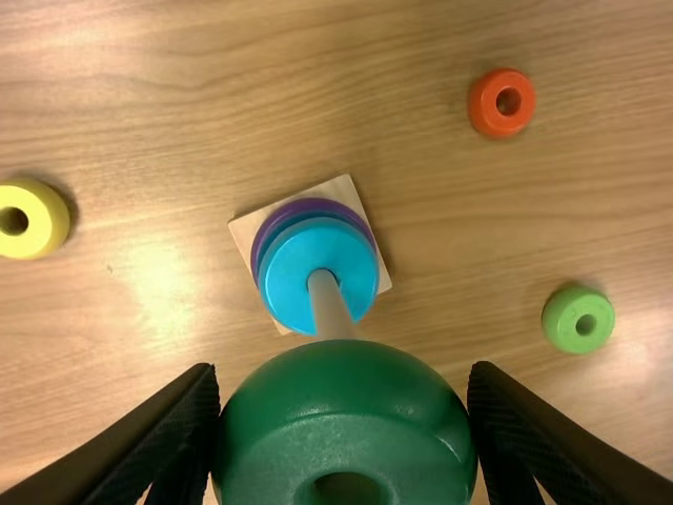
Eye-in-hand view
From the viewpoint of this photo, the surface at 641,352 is 35 cm away.
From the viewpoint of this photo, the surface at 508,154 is 29 cm away.
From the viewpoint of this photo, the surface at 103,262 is 27 cm away.
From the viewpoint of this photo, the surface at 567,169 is 30 cm away.
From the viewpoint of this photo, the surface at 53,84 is 24 cm away.
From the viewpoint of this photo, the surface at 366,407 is 7 cm away.
